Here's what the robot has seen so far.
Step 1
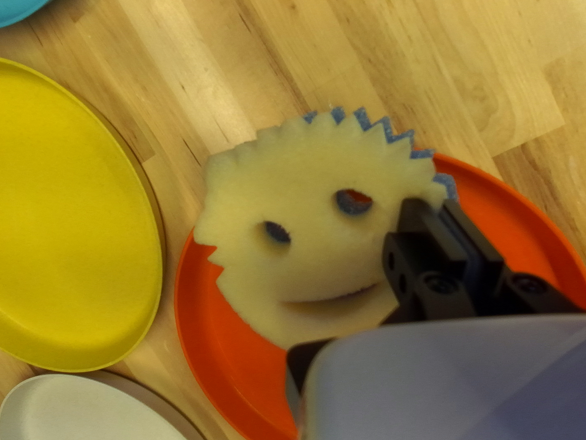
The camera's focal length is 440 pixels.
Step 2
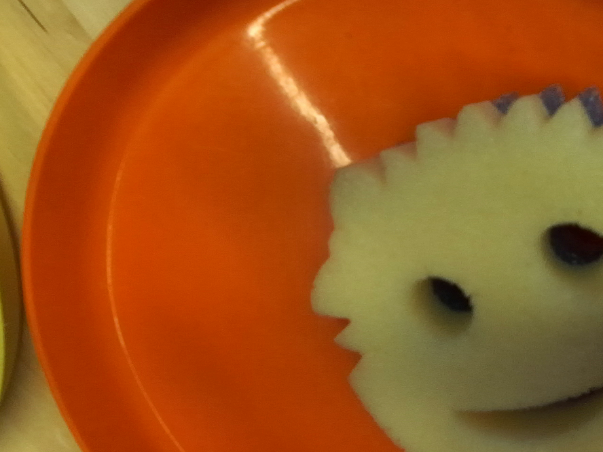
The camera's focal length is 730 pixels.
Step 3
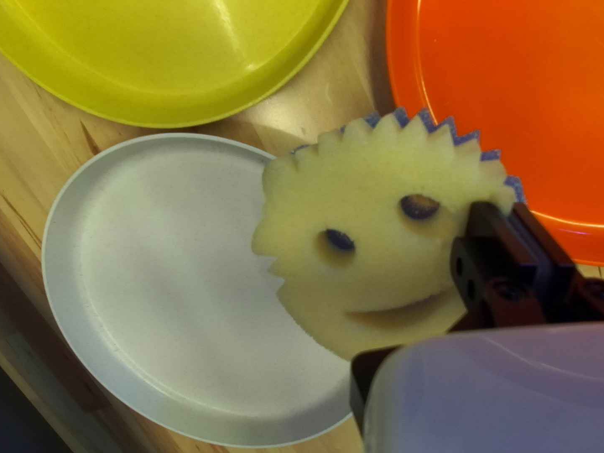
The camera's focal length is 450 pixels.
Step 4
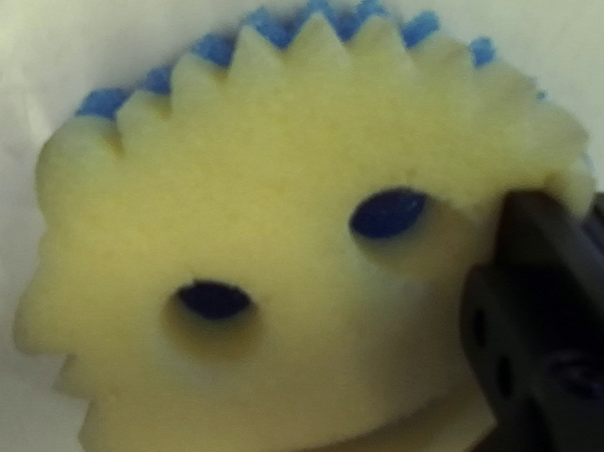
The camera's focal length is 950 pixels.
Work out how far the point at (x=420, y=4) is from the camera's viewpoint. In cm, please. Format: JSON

{"result_cm": 18.7}

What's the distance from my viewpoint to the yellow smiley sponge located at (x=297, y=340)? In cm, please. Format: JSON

{"result_cm": 16.5}

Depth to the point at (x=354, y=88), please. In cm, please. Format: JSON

{"result_cm": 14.7}

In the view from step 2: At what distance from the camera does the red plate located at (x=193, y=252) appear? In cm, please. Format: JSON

{"result_cm": 24.5}

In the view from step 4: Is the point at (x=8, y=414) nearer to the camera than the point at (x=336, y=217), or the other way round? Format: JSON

{"result": "point at (x=336, y=217)"}

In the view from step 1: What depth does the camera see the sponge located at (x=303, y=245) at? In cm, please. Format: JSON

{"result_cm": 16.6}

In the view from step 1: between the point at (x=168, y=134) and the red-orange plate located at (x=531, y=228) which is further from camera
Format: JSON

{"result": "point at (x=168, y=134)"}

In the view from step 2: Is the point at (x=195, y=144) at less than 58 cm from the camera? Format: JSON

{"result": true}

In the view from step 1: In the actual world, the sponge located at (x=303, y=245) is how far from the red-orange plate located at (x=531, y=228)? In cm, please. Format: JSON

{"result_cm": 13.8}

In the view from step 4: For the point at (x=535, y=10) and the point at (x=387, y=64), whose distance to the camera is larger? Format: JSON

{"result": "point at (x=535, y=10)"}

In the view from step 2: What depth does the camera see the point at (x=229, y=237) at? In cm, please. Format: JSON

{"result_cm": 23.9}

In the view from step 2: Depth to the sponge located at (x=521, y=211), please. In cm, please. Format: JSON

{"result_cm": 15.0}

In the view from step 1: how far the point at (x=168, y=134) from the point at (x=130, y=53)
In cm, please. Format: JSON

{"result_cm": 5.4}

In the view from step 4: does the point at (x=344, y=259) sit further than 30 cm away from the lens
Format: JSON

{"result": false}

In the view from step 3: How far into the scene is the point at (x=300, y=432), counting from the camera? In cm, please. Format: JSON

{"result_cm": 34.4}

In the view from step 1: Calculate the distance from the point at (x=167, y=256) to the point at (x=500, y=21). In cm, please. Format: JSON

{"result_cm": 24.4}

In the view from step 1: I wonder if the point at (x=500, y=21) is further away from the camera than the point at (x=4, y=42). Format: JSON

{"result": false}

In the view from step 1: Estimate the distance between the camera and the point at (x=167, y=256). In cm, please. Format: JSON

{"result_cm": 31.2}

